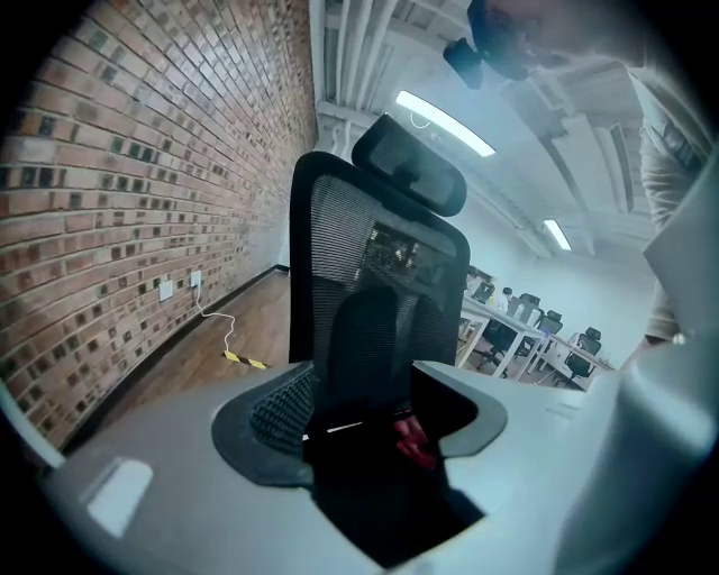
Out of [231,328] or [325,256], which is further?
[231,328]

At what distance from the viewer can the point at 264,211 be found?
4.973 ft

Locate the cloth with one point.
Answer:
(413, 440)

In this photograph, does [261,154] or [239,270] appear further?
[239,270]

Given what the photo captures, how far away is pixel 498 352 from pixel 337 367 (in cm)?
254.2

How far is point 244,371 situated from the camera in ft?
2.59

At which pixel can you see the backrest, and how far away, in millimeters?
(376, 281), 309 millimeters

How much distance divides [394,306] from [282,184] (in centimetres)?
206.2

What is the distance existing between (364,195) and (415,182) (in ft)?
0.56

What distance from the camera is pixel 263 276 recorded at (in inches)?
82.18

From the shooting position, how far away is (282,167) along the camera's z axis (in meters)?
1.49

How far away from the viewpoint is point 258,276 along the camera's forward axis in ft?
6.27

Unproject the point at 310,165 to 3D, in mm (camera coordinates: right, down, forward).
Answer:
(-84, -193, 237)

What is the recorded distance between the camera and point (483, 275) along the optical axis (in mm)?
3432

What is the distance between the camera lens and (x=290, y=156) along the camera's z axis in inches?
60.59

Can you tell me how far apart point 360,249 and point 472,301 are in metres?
1.93

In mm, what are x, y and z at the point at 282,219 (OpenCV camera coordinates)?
(-1106, -897, 2152)

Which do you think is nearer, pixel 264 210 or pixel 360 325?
pixel 360 325

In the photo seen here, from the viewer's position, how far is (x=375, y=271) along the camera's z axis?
310mm
